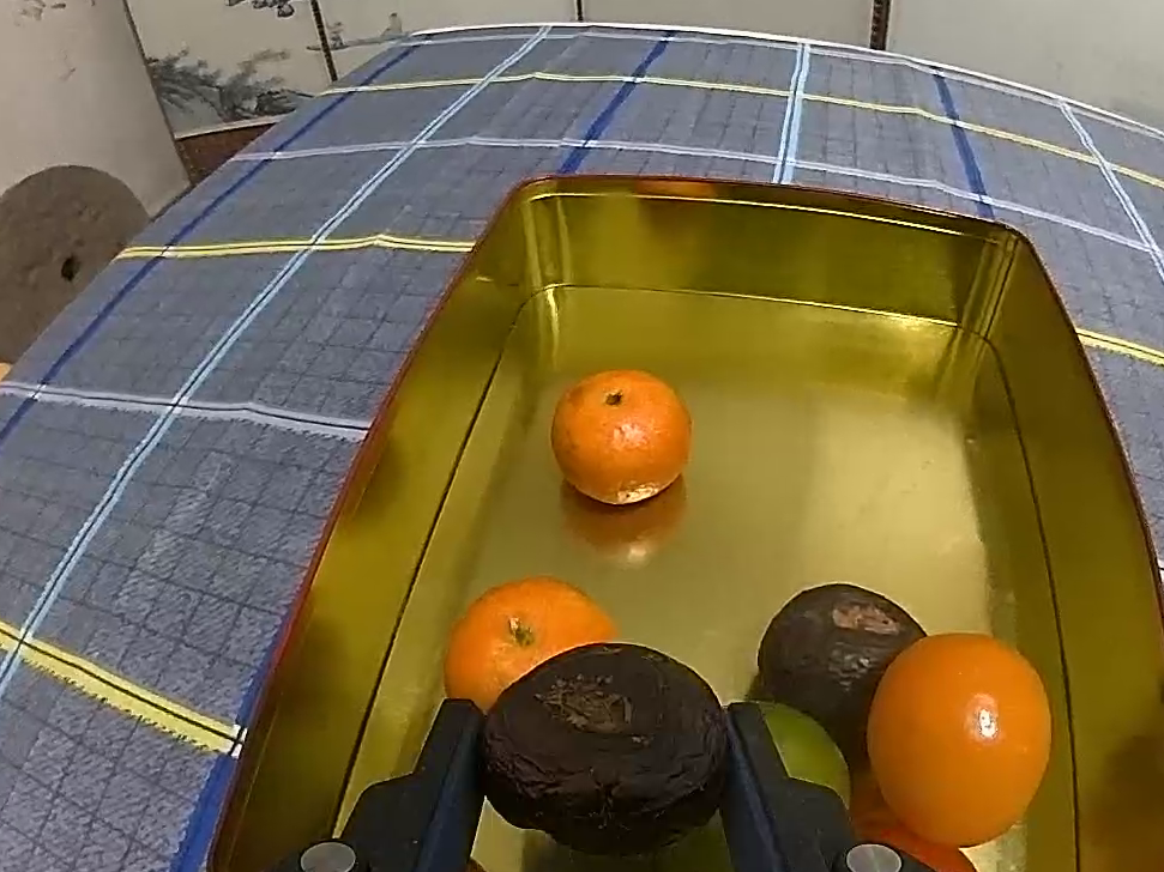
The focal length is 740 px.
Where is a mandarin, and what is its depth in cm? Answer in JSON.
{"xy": [621, 437], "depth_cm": 18.6}
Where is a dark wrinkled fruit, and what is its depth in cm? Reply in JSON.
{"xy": [840, 647], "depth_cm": 14.6}
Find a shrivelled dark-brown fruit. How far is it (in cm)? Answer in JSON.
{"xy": [607, 761], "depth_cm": 10.0}
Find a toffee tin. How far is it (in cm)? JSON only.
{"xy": [1110, 485], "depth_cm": 14.6}
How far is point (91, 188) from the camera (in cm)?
112.5
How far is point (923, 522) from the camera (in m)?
0.20
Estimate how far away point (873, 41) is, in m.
0.70
